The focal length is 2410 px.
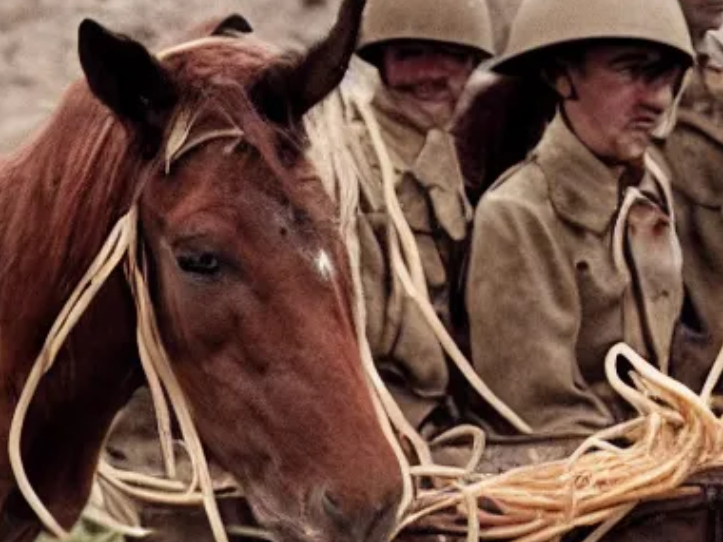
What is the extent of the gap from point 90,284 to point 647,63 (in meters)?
1.33

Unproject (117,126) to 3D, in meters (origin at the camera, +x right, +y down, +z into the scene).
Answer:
(-0.40, -0.24, 3.95)

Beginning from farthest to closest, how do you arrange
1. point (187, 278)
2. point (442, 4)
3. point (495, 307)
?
point (442, 4)
point (495, 307)
point (187, 278)

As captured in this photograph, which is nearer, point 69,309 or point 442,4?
point 69,309

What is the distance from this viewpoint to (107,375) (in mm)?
4081

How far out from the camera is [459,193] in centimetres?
494

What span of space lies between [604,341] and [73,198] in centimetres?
113

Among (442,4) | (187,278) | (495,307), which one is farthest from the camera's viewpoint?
(442,4)

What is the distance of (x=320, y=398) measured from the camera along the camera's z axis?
3.59 metres

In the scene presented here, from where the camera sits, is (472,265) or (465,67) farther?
(465,67)

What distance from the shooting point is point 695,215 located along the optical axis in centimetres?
523

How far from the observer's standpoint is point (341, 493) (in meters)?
3.53

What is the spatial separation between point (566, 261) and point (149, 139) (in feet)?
3.12

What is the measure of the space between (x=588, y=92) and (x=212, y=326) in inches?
49.8

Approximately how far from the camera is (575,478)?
394cm

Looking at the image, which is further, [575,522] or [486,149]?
[486,149]

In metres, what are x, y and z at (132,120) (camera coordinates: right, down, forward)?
(-0.36, -0.24, 3.82)

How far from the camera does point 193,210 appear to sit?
12.2ft

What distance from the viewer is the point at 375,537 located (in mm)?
3545

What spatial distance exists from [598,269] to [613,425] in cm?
33

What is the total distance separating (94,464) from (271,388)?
0.72 m

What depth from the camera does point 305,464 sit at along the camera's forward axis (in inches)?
141

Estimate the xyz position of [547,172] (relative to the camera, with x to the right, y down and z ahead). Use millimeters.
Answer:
(352, -188, 4558)
